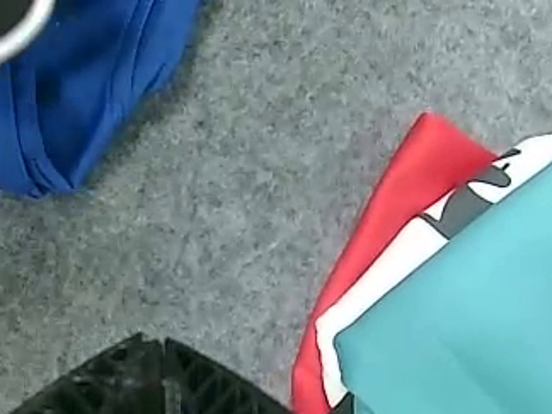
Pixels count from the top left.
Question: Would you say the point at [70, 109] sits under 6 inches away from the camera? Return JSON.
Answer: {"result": false}

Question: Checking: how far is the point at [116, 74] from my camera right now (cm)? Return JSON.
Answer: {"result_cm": 26.8}

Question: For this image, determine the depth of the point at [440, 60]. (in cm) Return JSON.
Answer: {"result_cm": 32.7}

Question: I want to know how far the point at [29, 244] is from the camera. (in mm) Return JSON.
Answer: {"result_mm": 280}

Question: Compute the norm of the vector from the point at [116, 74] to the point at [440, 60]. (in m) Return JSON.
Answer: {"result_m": 0.136}

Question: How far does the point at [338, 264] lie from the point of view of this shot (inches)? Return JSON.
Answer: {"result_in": 12.1}

